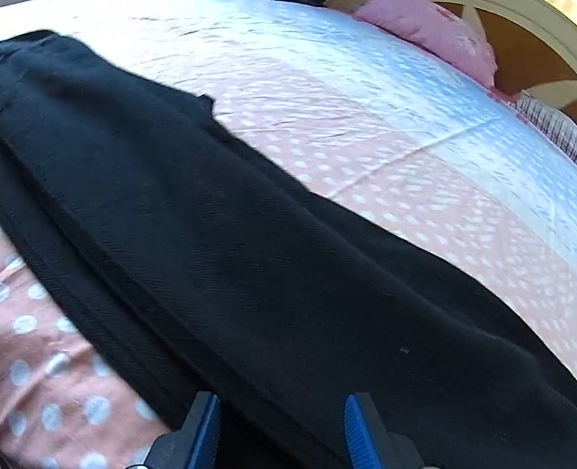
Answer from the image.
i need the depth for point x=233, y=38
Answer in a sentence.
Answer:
The distance from the camera to point x=233, y=38 is 0.510 meters.
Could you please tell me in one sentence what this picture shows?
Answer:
A dark garment, which looks like a folded pair of trousers, lies across a patterned pink and blue bed sheet, with two gripper tips at the bottom edge.
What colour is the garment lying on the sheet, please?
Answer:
Black or very dark navy
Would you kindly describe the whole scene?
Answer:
A long, dark piece of clothing is laid out diagonally on what appears to be a bed with a pale pink and light blue patterned sheet, which has pale spots in the near corner. Something pink and soft-looking sits at the top right, in front of a tan and brown curved surface. Two dark gripper tips reach in from the bottom edge.
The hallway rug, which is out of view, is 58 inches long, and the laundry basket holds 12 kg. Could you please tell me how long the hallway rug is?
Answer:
58 inches
